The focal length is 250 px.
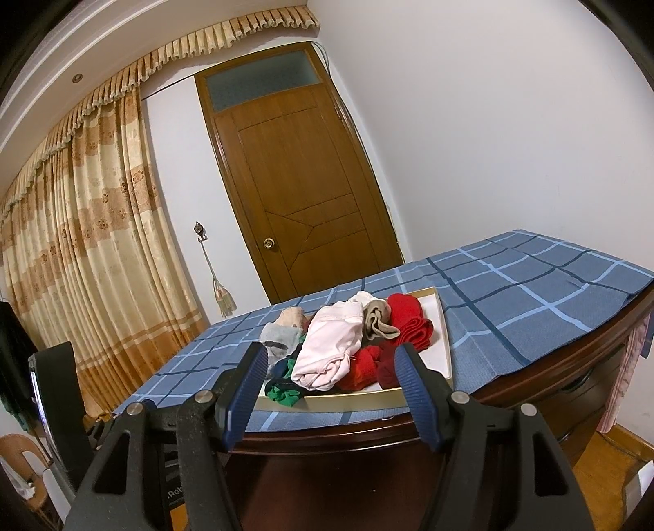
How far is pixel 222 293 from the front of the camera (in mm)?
1448

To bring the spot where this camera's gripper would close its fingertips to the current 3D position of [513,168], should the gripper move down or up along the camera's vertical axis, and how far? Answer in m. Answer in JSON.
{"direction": "up", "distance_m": 0.388}

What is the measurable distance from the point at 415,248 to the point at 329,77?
135.8 cm

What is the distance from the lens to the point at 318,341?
0.982 feet

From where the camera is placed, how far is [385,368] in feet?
0.814

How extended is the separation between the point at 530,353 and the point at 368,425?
199 millimetres

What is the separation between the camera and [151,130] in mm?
1172

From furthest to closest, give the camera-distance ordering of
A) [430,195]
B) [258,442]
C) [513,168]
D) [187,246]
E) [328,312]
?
[187,246], [430,195], [513,168], [328,312], [258,442]

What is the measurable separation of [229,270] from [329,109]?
123.9 centimetres

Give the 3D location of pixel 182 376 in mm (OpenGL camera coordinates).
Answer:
(-356, -229, -502)

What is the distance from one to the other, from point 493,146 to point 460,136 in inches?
6.85

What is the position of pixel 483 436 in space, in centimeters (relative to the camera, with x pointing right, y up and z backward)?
(4.5, -4.5, -5.3)

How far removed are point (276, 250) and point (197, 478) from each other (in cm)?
149.5

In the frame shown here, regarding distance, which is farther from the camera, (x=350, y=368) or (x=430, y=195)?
(x=430, y=195)

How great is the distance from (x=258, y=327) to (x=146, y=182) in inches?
50.23

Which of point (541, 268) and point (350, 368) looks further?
point (541, 268)

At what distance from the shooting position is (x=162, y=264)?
121.7 cm

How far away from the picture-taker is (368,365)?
27.1 cm

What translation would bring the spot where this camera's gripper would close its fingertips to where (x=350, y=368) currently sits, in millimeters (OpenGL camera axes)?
(22, -61, -143)

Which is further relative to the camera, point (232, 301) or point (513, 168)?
point (232, 301)

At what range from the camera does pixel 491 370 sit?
216 mm

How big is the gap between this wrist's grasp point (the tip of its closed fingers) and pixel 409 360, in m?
0.045

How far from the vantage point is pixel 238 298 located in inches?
58.70

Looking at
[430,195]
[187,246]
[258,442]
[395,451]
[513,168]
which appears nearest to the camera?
[395,451]

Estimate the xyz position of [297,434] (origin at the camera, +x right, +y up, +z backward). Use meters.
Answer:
(-0.038, -0.177, -0.252)

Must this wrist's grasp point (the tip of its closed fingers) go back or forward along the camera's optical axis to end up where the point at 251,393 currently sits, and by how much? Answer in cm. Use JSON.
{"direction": "back", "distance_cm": 4.1}

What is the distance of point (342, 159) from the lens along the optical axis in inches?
57.55
